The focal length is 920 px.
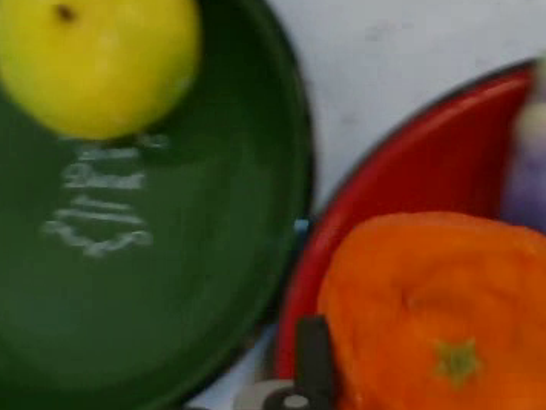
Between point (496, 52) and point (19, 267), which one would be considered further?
point (19, 267)

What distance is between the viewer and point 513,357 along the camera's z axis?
0.534 feet

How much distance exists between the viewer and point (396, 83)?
385mm

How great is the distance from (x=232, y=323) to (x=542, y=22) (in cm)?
17.3

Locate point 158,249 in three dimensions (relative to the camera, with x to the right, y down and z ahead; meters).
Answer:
(-0.051, 0.020, 0.410)

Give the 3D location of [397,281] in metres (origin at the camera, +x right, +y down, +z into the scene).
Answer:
(0.023, 0.014, 0.172)

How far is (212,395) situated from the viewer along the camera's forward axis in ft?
1.297

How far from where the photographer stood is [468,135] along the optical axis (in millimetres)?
348

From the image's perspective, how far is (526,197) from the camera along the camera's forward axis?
319mm

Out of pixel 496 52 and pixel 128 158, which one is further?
pixel 128 158

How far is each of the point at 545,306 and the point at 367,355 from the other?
33 millimetres

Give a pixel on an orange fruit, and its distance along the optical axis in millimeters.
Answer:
[453,343], 164 millimeters

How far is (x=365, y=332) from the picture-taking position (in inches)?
6.63

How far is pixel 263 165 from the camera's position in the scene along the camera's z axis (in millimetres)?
394

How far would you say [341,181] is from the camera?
352mm

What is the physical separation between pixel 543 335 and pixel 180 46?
234 millimetres

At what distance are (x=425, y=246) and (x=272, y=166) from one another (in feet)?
0.709

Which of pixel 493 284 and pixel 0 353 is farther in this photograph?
pixel 0 353
